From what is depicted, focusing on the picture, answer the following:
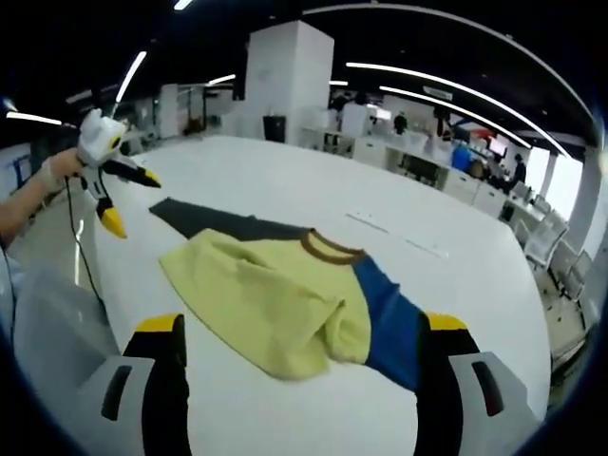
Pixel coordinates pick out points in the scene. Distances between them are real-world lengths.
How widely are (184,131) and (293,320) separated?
242.51 inches

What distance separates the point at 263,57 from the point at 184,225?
3293 millimetres

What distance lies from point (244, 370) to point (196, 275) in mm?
182

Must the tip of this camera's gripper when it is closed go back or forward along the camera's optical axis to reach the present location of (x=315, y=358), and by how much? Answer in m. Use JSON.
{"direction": "forward", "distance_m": 0.083}

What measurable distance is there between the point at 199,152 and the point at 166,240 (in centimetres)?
92.8

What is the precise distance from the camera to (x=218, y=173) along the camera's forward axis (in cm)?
73.9

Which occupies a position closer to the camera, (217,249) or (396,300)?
(396,300)

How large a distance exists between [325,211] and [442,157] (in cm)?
211.0

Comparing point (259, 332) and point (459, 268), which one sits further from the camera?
point (459, 268)

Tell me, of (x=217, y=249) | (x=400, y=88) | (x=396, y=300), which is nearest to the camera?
(x=396, y=300)

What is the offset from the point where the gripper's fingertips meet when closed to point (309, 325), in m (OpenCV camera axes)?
(-0.001, 0.064, 0.100)

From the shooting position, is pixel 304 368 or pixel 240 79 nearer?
pixel 304 368

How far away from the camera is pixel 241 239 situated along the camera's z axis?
1.306ft

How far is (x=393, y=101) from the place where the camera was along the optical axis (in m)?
4.555

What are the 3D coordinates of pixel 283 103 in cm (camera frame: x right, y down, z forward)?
(-24.2, -180.4, 248.9)

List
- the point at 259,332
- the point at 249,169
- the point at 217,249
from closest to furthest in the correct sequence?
the point at 259,332, the point at 217,249, the point at 249,169

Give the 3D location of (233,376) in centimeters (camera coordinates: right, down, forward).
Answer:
(-7.9, 17.5, 18.0)

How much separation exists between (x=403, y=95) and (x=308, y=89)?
3.753m

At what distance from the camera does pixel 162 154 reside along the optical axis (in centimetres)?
108.7

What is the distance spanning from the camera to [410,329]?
0.800 ft

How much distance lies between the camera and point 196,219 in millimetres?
444

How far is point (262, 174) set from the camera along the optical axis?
74.4 cm

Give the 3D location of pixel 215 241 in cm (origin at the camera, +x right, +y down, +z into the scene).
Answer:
(-16.2, 2.5, 35.8)

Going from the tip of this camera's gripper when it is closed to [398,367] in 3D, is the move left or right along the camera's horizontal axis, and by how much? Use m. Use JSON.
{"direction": "right", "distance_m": 0.117}

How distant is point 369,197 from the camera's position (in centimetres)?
64.3

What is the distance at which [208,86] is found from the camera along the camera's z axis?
4.212 m

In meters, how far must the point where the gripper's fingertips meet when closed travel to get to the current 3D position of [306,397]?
0.141
